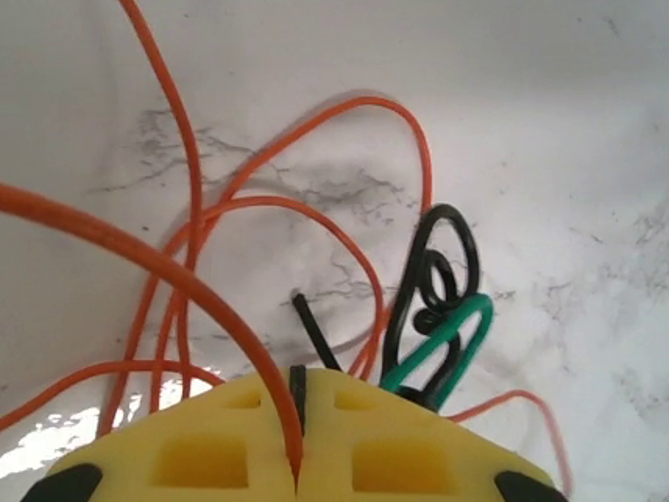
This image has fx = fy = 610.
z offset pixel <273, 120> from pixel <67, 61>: 0.03 m
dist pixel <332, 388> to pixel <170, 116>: 0.05 m
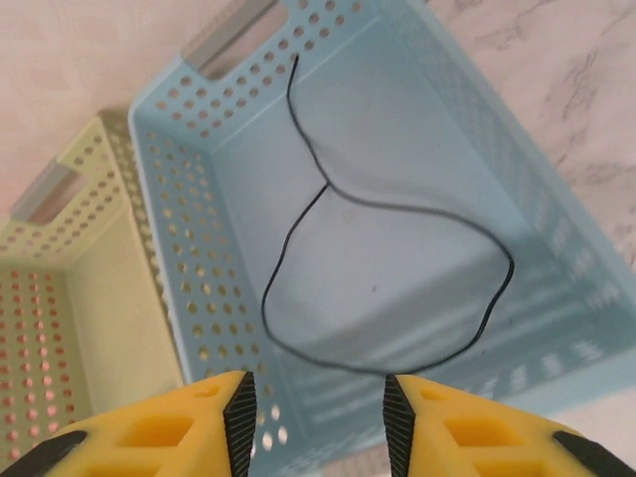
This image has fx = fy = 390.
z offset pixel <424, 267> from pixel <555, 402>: 0.11 m
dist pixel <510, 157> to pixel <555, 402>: 0.11 m
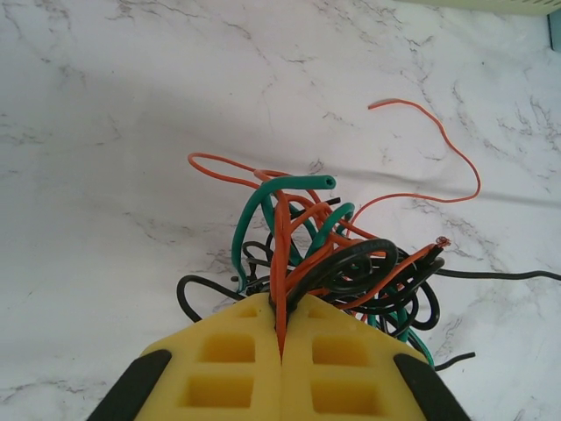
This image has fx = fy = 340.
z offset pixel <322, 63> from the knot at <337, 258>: 0.14 m
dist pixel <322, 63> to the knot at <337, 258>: 0.18 m
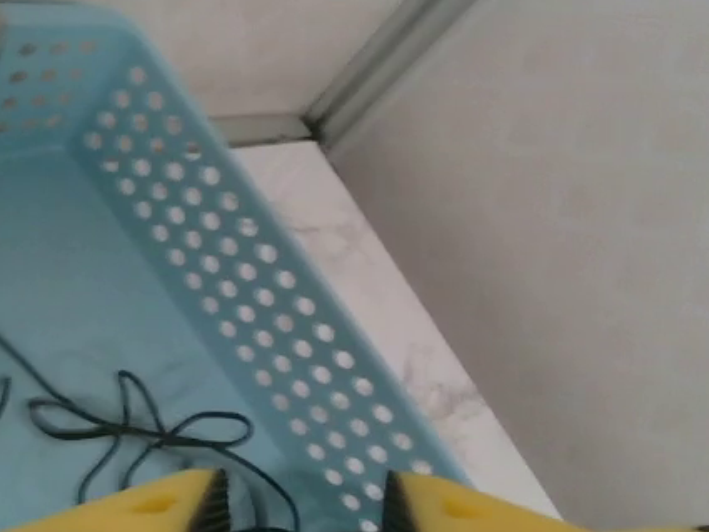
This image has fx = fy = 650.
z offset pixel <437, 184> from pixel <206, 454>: 0.25 m
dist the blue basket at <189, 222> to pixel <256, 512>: 0.14 m
